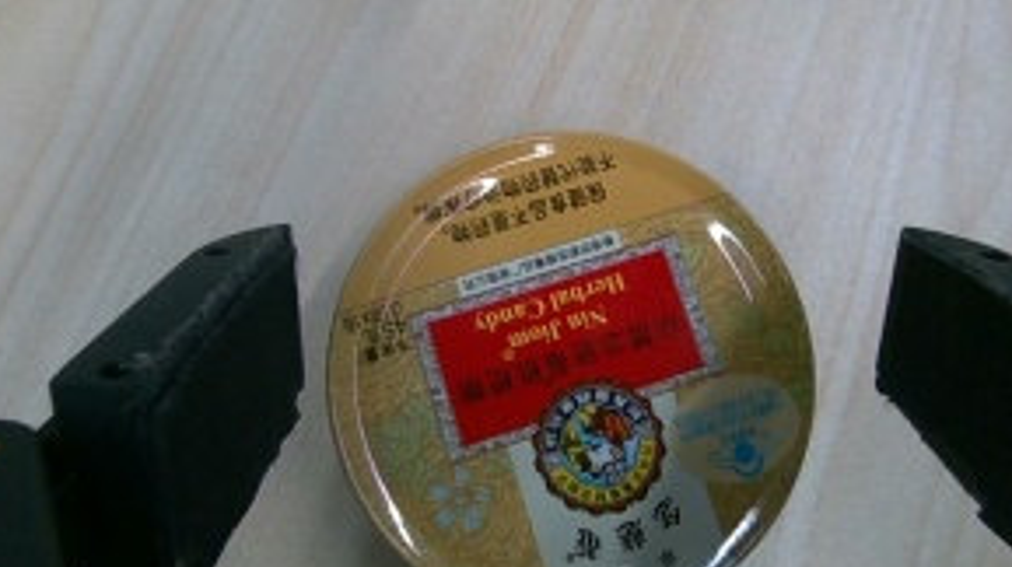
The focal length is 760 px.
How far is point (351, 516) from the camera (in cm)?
12.6
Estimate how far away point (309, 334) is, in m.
0.131
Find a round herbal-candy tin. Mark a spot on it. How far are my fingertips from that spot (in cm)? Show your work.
Where the fingertips would meet: at (590, 271), depth ≈ 11.4 cm
Round herbal-candy tin: at (572, 355), depth ≈ 10.9 cm
Forward = object depth − fingertip depth = 10.9 − 11.4 = -0.5 cm
Right of the fingertips ≈ -0.3 cm
Down from the fingertips ≈ 1.2 cm
Total distance = √(forward² + right² + down²) = √((-0.5)² + (-0.3)² + 1.2²) = 1.3 cm
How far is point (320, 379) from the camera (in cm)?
13.0
